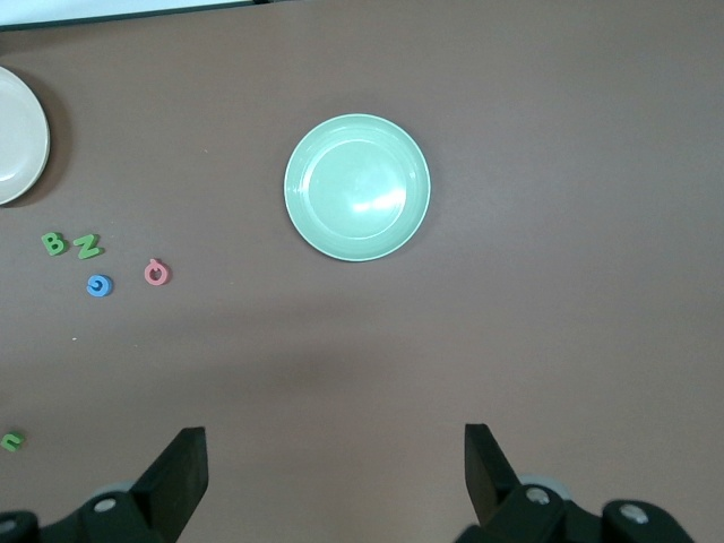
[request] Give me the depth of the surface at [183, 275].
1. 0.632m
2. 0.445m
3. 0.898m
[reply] 1. 0.632m
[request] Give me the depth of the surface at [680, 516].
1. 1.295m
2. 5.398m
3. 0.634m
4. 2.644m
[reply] 3. 0.634m
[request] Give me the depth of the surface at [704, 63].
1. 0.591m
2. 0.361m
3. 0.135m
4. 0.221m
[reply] 1. 0.591m
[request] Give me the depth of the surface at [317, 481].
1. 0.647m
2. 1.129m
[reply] 1. 0.647m
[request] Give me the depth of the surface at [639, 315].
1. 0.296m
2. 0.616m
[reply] 2. 0.616m
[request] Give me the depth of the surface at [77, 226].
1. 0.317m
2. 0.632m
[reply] 2. 0.632m
